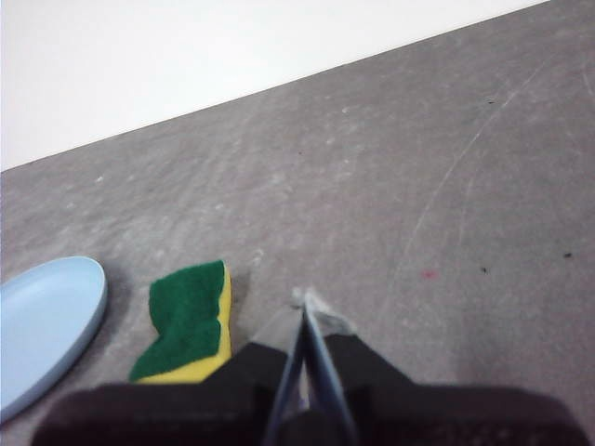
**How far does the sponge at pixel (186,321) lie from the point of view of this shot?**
30.7 centimeters

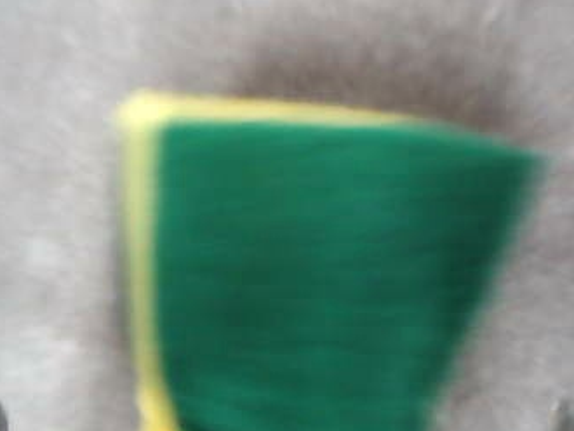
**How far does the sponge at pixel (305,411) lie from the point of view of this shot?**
13.1 centimeters

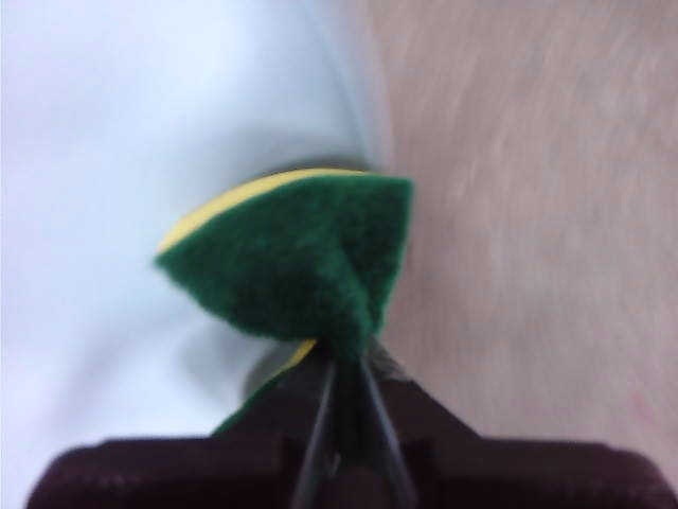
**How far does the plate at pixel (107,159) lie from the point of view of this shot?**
18.7 centimeters

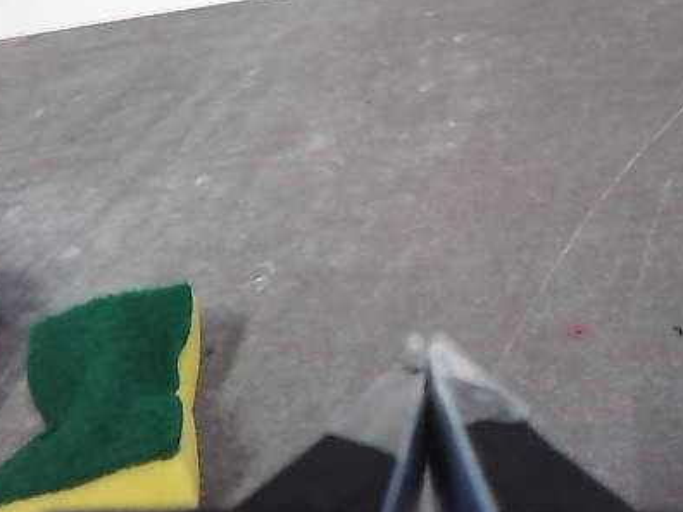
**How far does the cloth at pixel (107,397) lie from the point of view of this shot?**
29.4 centimeters

